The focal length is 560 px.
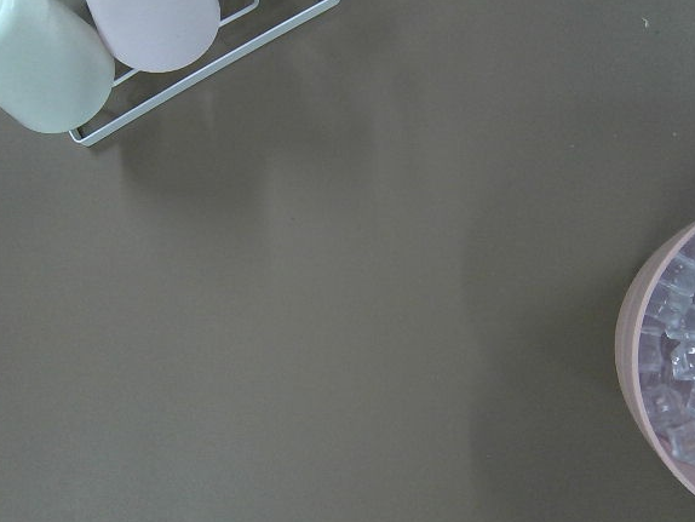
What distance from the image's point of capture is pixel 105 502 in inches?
17.03

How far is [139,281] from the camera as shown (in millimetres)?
430

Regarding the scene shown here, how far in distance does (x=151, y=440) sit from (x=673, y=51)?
1.601 ft

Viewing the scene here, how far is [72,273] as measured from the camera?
0.432 meters

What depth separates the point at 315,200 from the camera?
16.78 inches

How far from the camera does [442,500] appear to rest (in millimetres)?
426

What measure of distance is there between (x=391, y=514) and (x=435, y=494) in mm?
36

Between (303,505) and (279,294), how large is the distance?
0.162 m

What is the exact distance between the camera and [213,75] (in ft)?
1.403

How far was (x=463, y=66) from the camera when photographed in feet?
1.385

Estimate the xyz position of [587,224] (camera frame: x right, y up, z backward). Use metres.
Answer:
(0.177, 0.027, -0.421)

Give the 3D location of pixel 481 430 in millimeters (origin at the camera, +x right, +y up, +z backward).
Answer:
(100, -127, -424)

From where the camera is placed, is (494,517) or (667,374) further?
(494,517)

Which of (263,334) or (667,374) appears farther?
(263,334)

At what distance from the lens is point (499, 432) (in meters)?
0.424

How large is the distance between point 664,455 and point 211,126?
0.370 meters

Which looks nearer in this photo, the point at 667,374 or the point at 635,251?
the point at 667,374

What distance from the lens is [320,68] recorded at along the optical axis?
42.5 centimetres

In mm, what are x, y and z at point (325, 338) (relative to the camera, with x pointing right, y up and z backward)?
(-17, -59, -427)

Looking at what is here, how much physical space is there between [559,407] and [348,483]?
0.168 metres

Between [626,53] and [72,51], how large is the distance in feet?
1.236
